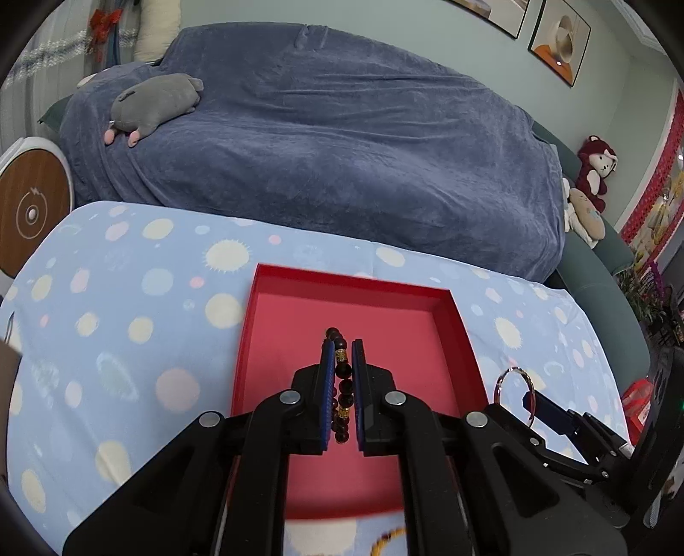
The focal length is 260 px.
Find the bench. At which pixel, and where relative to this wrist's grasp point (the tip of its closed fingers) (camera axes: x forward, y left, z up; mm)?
(128, 299), offset (111, 261, 8)

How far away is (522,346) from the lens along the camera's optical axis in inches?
13.99

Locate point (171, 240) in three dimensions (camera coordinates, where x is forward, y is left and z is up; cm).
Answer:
(32.5, 25.0, 5.5)

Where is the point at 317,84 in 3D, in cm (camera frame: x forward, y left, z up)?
(89.1, 10.3, 81.7)

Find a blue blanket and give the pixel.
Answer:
[321, 141]

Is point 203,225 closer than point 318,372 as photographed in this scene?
No

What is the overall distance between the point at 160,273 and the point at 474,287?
0.495 meters

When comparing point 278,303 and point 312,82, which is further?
point 312,82

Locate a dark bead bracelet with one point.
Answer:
[344, 385]

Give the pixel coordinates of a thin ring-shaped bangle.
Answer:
(498,382)

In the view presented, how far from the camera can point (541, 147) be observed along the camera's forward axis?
1023 millimetres

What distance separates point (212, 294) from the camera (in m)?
0.287

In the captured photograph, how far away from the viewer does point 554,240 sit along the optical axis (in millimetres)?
957

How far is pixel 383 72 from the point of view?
92.3 centimetres

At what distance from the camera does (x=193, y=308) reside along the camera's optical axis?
26.6 centimetres

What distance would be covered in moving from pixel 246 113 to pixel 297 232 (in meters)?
0.872

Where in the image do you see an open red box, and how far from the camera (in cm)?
(265, 308), 29.1 cm

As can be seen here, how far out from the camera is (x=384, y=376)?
9.5 centimetres

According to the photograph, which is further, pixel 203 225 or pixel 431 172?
pixel 431 172

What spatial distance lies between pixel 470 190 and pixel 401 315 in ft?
2.660

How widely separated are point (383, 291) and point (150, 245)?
0.335 metres

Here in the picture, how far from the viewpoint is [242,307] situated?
287 mm

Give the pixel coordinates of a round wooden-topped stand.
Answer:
[30,210]
